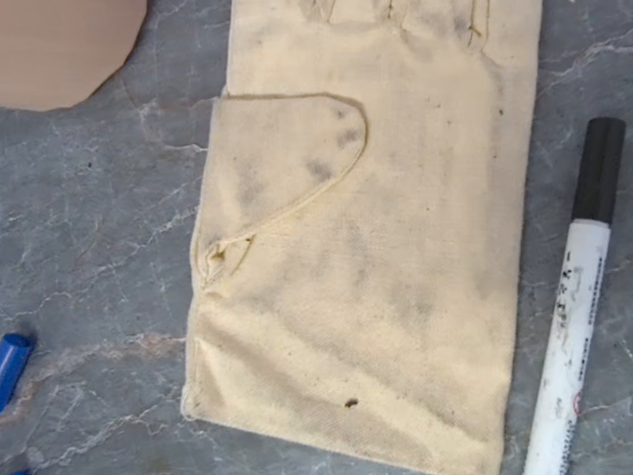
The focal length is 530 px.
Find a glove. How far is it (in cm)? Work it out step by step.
Location: (368, 209)
Edge pixels: (213, 118), (527, 153)
Apparent span = √((527 − 213)² + (153 − 118)²) = 316 px
Real span ≈ 12.8 cm
Depth = focal length × real span ÷ apparent span = 530 × 12.8 ÷ 316 = 21.5 cm
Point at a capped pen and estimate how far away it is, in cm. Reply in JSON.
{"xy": [572, 331], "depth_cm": 17.8}
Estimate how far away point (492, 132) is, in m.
0.193
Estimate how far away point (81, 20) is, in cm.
21.1
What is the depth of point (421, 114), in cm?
20.3
